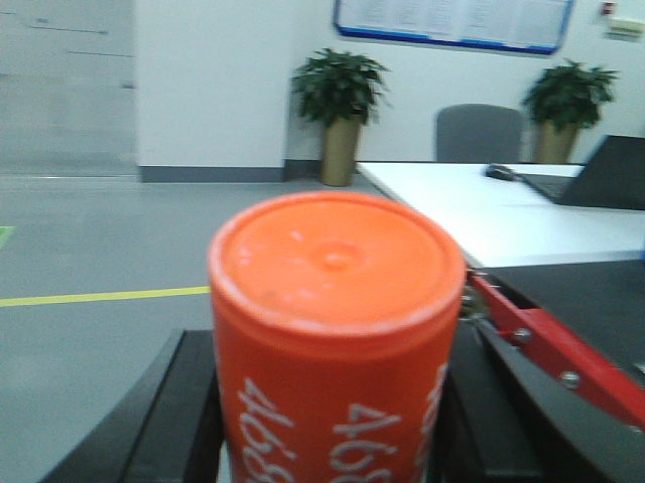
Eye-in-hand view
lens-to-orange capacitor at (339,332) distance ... 3 inches
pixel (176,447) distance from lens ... 3 inches
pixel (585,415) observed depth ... 3 inches
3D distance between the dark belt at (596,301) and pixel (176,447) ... 33 inches
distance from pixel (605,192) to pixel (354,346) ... 56 inches
